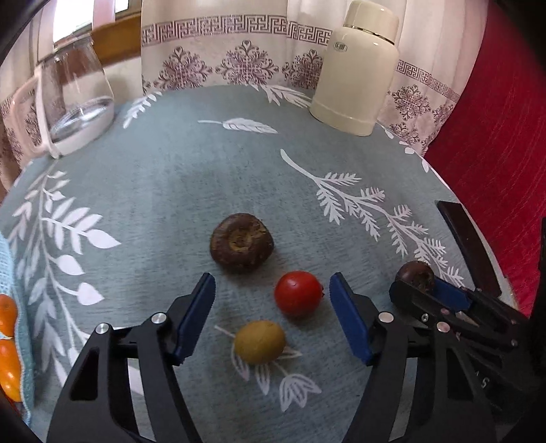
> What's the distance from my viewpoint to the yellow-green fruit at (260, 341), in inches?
3.9 inches
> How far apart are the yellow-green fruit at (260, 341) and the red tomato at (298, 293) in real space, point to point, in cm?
3.7 centimetres
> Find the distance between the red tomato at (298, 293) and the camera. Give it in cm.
11.9 centimetres
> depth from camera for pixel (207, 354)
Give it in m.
0.106 metres
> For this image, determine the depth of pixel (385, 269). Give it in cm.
15.9 centimetres
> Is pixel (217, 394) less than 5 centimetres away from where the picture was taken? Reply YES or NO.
NO
